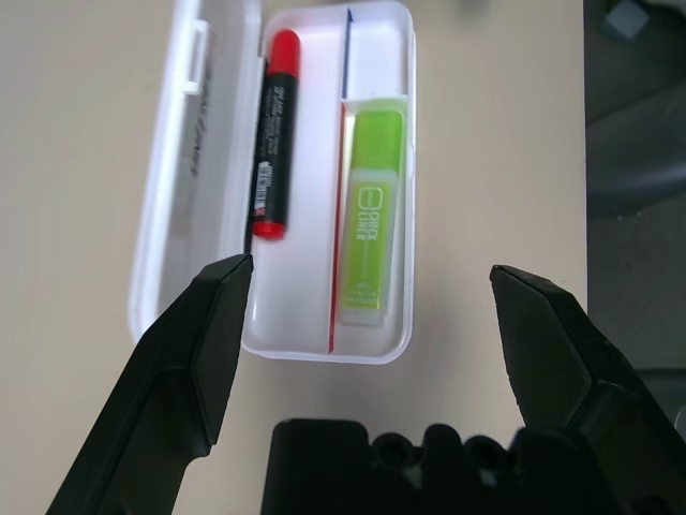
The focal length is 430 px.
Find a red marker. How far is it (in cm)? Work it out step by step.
Position in the image: (270, 174)
Endpoints: (257, 133), (291, 136)
Span in pixels = sqrt((291 - 257)^2 + (136 - 133)^2) = 34 px
Actual span ≈ 1.9 cm
Depth = focal length * actual span / span in pixels = 430 * 1.9 / 34 = 24.0 cm
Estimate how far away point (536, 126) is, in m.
0.219
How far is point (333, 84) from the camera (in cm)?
24.4
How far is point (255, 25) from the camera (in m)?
0.239
